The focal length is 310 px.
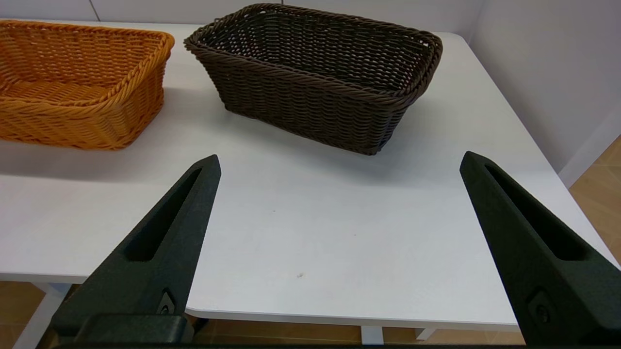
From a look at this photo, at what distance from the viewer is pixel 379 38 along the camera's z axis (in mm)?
451

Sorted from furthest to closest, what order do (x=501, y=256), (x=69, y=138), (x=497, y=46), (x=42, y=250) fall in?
(x=497, y=46) → (x=69, y=138) → (x=42, y=250) → (x=501, y=256)

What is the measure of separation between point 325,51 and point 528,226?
0.463 m

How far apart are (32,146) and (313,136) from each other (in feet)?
1.179

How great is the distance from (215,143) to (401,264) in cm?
26.7

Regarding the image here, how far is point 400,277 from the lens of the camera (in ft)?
0.899

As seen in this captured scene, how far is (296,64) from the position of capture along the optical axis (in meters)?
0.527

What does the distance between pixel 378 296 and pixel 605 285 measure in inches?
8.15

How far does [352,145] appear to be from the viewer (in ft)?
1.244

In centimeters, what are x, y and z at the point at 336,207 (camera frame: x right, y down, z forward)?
(2.7, 3.2, 33.0)

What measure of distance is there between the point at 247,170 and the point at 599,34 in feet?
1.426

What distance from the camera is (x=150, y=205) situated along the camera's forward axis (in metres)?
0.327

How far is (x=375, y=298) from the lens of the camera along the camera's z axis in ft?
0.854

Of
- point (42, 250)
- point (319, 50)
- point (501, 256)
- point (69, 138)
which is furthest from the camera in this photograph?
point (319, 50)

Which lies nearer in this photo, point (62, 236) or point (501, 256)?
point (501, 256)

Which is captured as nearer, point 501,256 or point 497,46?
point 501,256

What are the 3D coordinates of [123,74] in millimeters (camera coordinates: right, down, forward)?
(-284, -155, 471)

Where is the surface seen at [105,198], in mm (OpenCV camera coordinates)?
(-222, 23, 336)

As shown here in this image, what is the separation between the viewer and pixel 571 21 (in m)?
0.400

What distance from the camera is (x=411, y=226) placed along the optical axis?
12.36 inches

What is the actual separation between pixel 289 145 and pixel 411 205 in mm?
168

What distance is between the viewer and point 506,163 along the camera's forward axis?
383mm

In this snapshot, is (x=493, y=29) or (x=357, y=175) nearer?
(x=357, y=175)
